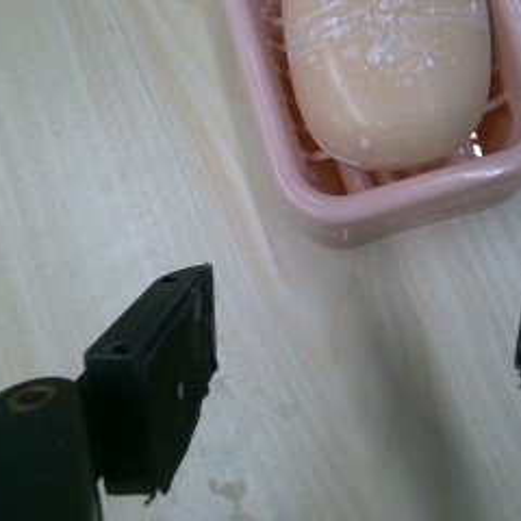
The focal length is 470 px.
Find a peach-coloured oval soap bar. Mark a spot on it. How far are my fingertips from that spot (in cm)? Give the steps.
Where the fingertips would meet: at (357, 287), depth ≈ 11.2 cm
Peach-coloured oval soap bar: at (389, 57), depth ≈ 12.6 cm
Forward = object depth − fingertip depth = 12.6 − 11.2 = 1.4 cm
Right of the fingertips ≈ 1.0 cm
Down from the fingertips ≈ -6.1 cm
Straight-line distance = √(forward² + right² + down²) = √(1.4² + 1.0² + (-6.1)²) = 6.3 cm
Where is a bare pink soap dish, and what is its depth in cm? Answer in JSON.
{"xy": [354, 205], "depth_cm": 13.3}
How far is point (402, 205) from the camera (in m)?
0.134
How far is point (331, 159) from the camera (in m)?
0.142
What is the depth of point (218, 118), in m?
0.174
